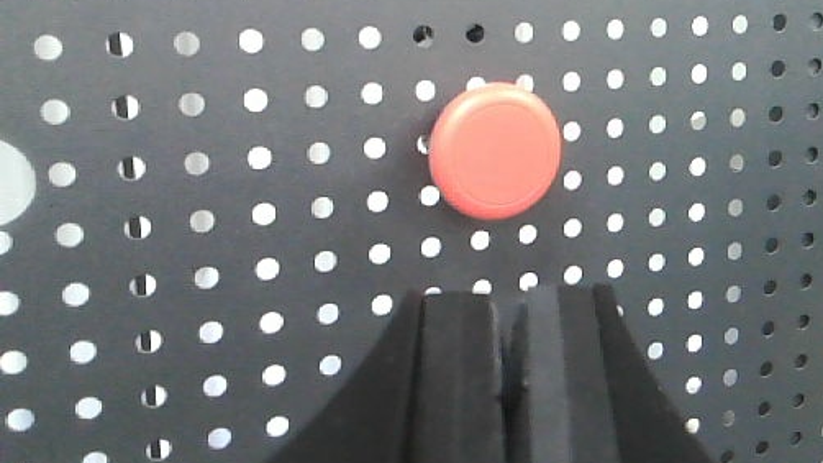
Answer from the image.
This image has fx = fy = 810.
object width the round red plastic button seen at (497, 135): 1.5 in.
